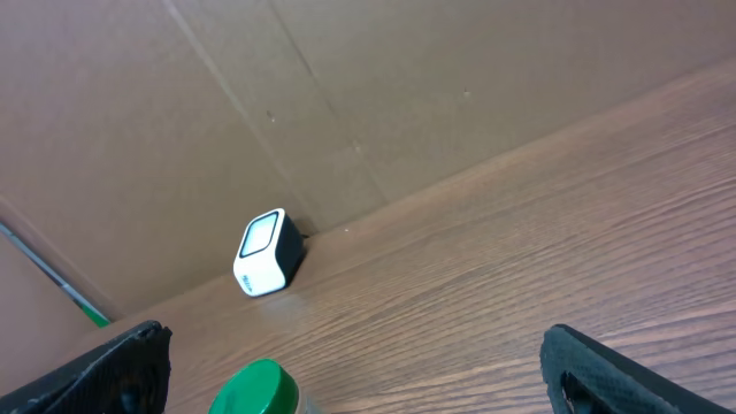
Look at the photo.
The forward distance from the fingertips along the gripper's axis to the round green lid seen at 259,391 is 4.7 inches.
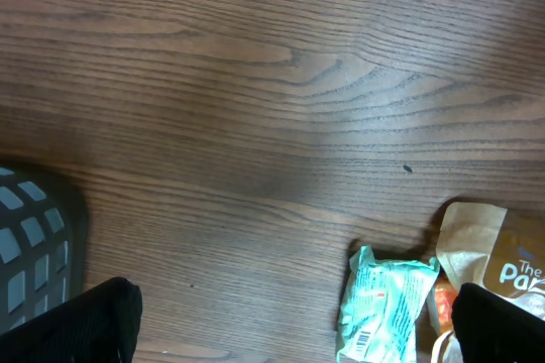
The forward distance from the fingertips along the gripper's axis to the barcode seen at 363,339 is 5.0 inches.
